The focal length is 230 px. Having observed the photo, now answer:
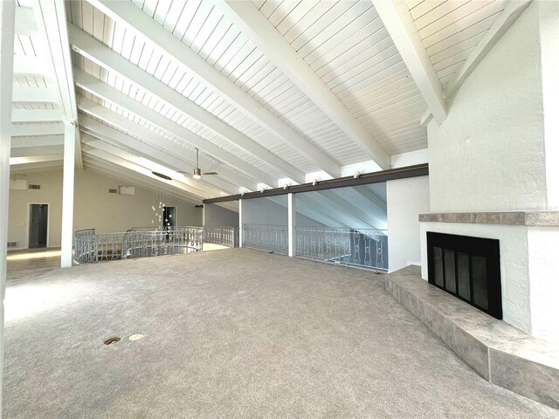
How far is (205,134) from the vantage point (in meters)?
5.77

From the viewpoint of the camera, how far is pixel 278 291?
3785 mm

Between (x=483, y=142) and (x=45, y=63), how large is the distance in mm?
6101

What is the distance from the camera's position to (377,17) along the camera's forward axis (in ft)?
8.06

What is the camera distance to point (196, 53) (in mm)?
3322

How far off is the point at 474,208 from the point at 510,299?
3.18ft

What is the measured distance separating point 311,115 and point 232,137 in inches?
75.5

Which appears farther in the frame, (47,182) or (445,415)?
(47,182)

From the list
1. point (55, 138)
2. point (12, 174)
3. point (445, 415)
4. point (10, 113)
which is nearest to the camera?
point (10, 113)

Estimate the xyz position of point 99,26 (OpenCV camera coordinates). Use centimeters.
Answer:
(-245, -248, 313)

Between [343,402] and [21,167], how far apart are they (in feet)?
39.7

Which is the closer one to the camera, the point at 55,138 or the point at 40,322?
the point at 40,322

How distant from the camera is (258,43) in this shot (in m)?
2.65

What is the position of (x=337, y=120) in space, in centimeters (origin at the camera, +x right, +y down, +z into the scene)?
(93, -142, 370)

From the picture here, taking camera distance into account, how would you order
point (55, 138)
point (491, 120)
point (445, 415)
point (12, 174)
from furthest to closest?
1. point (12, 174)
2. point (55, 138)
3. point (491, 120)
4. point (445, 415)

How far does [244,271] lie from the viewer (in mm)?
5148

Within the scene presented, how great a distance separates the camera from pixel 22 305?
3283mm

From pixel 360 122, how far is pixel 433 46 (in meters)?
1.53

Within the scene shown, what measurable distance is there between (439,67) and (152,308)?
4.82 metres

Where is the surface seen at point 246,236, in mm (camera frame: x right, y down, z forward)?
(-1373, 1117, 9656)

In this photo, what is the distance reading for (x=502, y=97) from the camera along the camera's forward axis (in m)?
2.18

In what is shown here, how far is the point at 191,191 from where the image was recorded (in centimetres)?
1113

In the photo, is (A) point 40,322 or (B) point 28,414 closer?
(B) point 28,414
